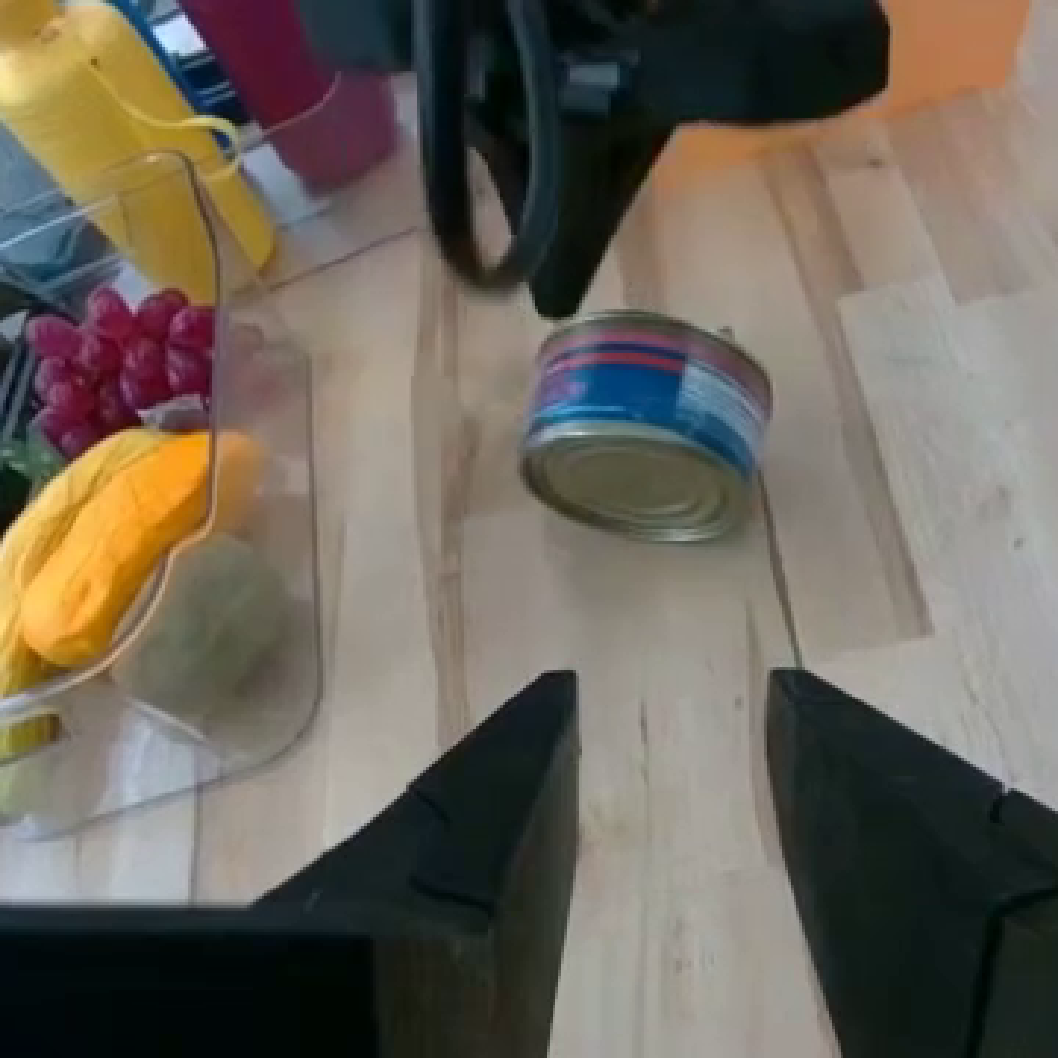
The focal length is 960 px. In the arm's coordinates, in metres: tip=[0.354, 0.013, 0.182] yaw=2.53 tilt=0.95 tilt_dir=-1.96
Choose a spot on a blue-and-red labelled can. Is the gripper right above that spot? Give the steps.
Blue-and-red labelled can: at (650, 427)
Where the gripper would land: (832, 962)
Error right in the image ≈ -0.029 m
Error up in the image ≈ 0.141 m
Image right, in the arm's axes = (cos(yaw), sin(yaw)) = (cos(2.53), sin(2.53)) = (-0.819, 0.574)
Image up, in the arm's axes = (-sin(yaw), cos(yaw)) = (-0.574, -0.819)
Move = error right × image right + error up × image up = -0.029 × (-0.819, 0.574) + 0.141 × (-0.574, -0.819) = (-0.057, -0.132) m
Goal = tip + move = (0.354, 0.013) + (-0.057, -0.132) = (0.297, -0.119) m
Distance to move = √((-0.057)² + (-0.132)²) = 0.144 m
Lined up (within 0.02 m)? 0.144 ≥ 0.02, so no
